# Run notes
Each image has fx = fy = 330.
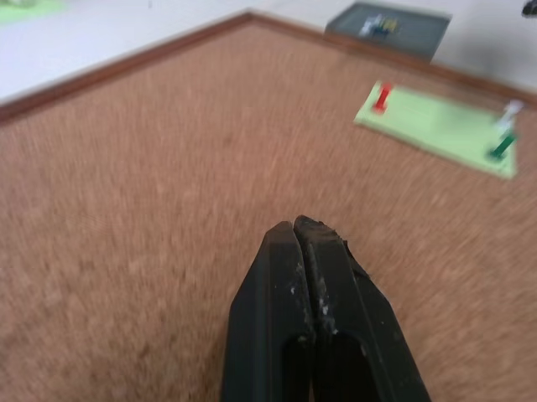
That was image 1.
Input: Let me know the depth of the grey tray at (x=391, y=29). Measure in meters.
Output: Roughly 0.291 m
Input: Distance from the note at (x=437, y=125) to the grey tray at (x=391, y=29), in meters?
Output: Roughly 0.167 m
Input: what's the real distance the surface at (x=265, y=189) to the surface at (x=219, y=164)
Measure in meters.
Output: Roughly 0.026 m
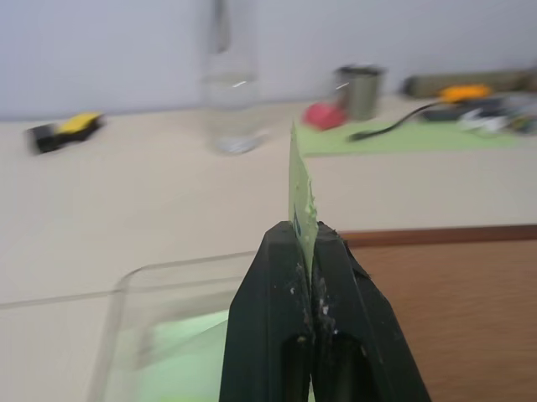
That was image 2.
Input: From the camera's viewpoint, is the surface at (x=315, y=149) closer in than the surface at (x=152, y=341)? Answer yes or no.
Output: No
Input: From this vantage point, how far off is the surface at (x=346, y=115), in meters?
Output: Roughly 0.521 m
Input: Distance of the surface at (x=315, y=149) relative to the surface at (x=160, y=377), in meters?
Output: Roughly 0.327 m
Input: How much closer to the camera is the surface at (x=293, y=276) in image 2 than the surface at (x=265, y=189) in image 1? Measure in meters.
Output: 0.069 m
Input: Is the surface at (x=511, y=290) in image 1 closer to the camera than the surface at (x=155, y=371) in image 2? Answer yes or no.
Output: Yes
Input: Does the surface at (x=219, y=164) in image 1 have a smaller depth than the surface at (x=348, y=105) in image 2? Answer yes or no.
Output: Yes
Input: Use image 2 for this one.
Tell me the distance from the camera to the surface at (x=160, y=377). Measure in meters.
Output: Roughly 0.198 m
